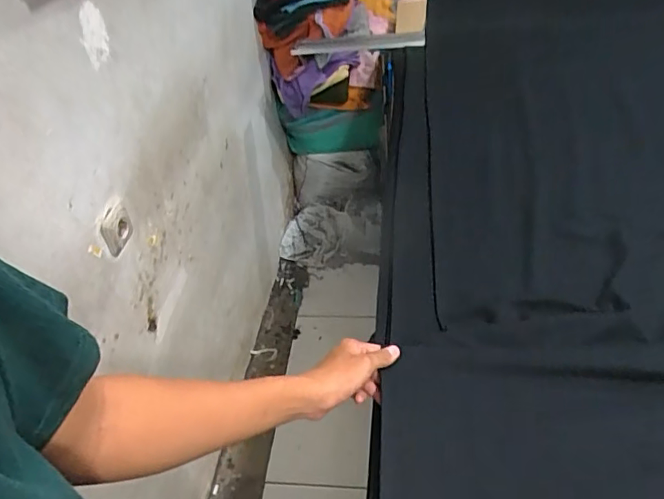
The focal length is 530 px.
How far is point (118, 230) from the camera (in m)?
0.974
